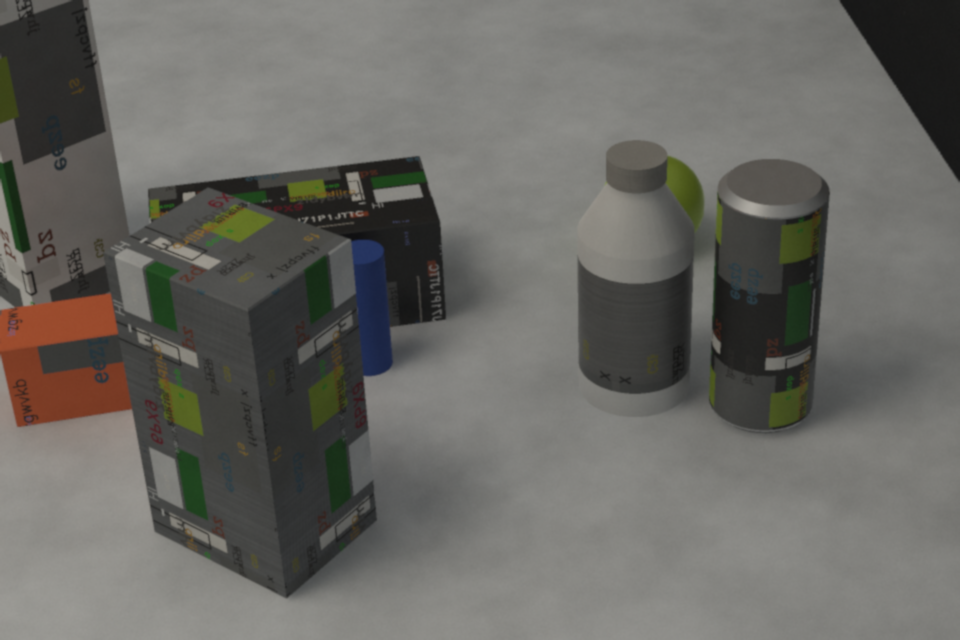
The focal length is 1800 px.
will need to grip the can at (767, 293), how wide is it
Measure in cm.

5.2 centimeters

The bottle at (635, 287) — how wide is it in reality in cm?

5.7 centimeters

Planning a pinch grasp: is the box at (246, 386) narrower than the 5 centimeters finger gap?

No

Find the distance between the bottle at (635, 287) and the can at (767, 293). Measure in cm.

6.5 centimeters

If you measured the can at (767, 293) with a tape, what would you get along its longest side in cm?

14.0 centimeters

